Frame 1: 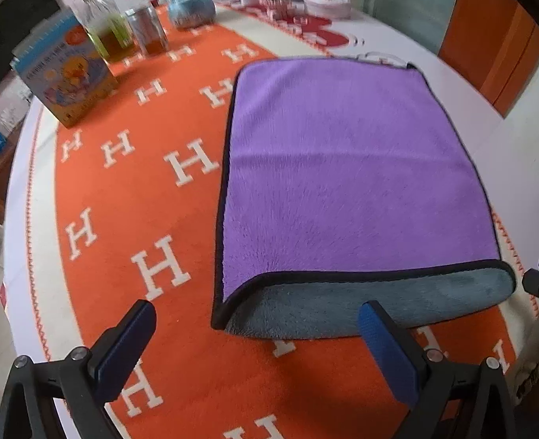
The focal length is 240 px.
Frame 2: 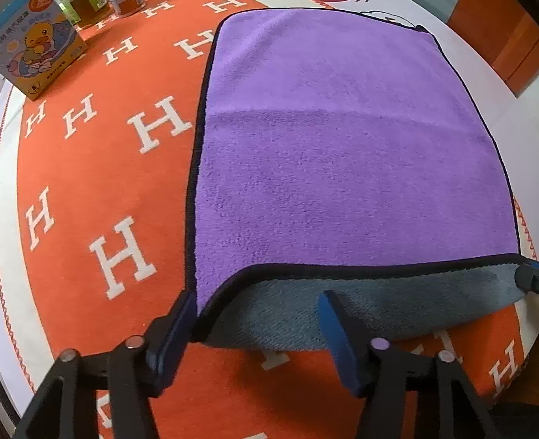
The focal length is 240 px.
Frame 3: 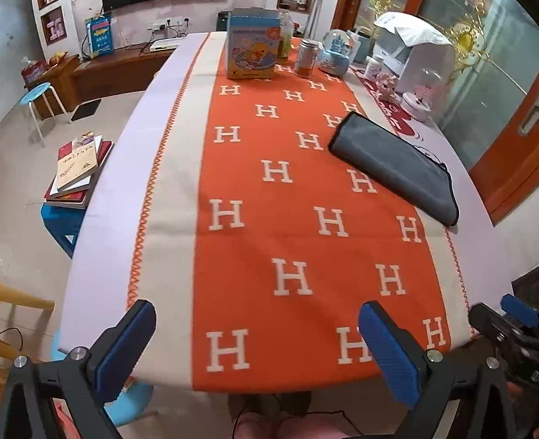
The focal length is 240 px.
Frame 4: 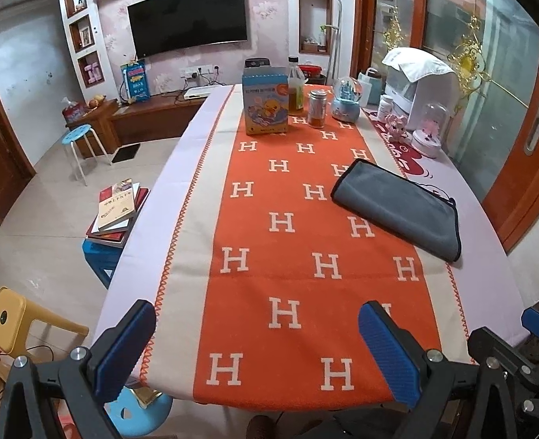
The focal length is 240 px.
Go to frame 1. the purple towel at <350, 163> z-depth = 0.215 meters
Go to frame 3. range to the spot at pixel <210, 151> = 0.385 meters
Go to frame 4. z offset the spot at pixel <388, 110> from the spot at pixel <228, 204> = 0.245 meters
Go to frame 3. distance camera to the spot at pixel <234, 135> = 0.416 meters
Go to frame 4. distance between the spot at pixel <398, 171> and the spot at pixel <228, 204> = 0.443 meters
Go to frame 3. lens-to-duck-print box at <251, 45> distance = 0.468 meters
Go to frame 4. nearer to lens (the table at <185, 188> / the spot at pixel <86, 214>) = The table at <185, 188>
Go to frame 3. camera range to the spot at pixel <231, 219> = 0.322 meters
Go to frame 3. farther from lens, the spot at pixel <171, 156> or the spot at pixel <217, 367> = The spot at pixel <171, 156>
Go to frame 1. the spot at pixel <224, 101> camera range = 0.265 meters
